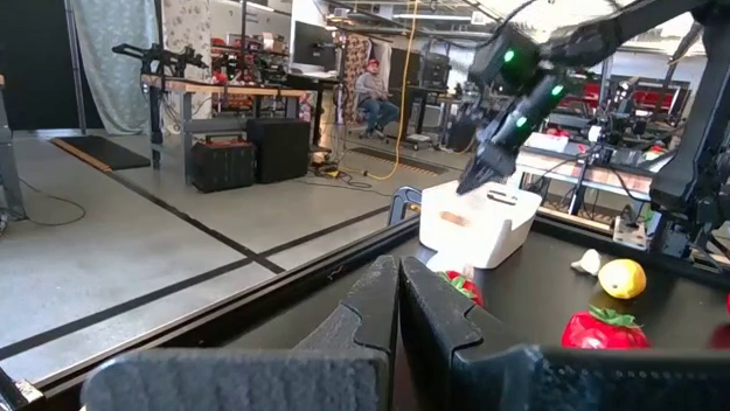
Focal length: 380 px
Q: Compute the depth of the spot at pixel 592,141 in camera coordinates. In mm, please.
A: It's about 1634 mm away.
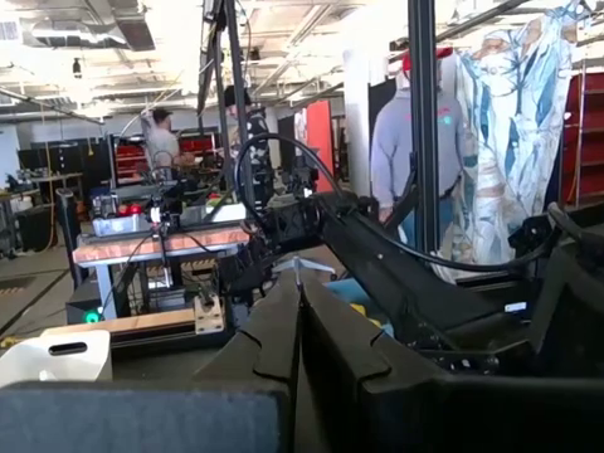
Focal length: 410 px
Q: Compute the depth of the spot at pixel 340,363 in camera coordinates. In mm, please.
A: It's about 67 mm away.
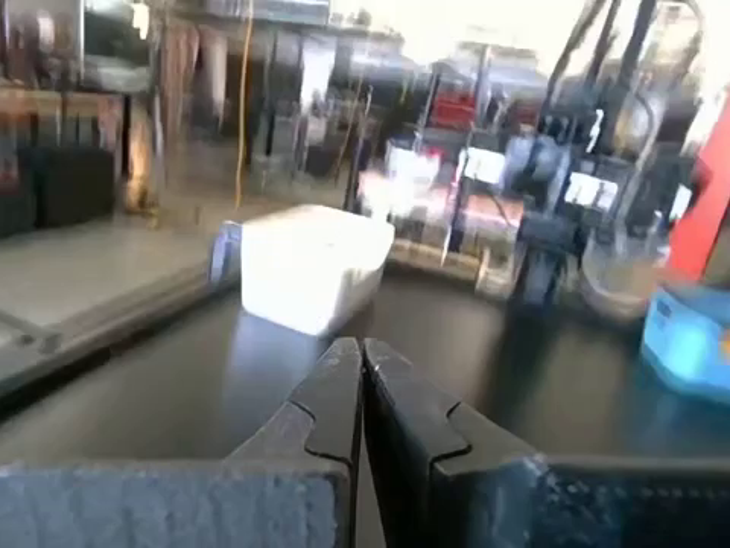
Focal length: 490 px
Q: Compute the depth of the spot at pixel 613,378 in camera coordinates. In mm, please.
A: It's about 551 mm away.
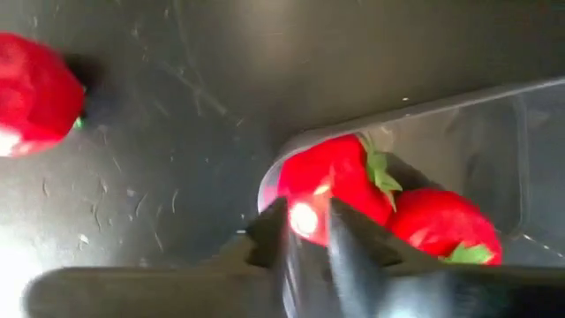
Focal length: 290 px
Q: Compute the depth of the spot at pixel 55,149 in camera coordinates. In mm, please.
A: It's about 200 mm away.
